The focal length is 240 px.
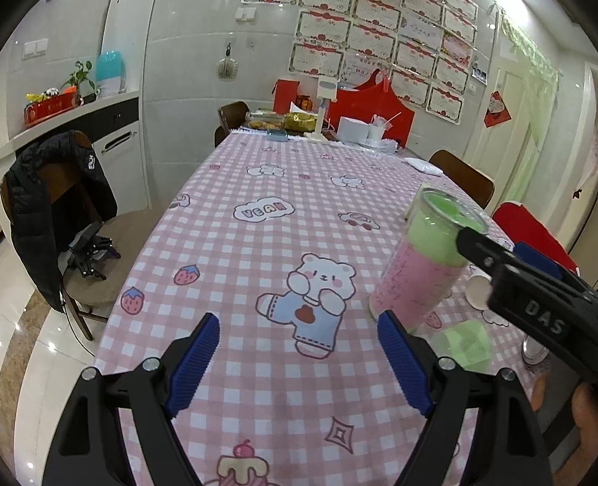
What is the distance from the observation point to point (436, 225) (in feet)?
0.508

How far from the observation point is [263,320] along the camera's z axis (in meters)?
0.211

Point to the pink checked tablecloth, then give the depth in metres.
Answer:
[256, 244], 0.293 metres

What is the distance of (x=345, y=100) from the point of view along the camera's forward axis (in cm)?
95.4

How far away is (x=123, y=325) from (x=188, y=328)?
0.066 metres

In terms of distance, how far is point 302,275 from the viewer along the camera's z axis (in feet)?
0.871

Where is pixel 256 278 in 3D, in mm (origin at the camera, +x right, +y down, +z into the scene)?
(-44, 38, 249)

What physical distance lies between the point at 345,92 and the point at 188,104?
32.48 inches

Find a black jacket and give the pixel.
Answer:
(58, 209)

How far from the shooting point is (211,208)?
34.0cm

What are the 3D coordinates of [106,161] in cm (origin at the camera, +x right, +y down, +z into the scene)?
(-92.3, -40.3, 82.4)

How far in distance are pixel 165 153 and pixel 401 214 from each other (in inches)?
52.97

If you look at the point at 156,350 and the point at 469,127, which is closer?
the point at 156,350

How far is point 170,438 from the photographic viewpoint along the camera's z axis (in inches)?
1.58

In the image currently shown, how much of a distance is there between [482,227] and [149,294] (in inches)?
12.10

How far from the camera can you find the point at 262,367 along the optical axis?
0.173 metres

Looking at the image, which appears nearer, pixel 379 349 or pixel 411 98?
pixel 379 349

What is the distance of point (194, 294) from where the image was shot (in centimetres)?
21.7

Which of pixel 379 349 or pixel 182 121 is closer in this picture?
pixel 379 349
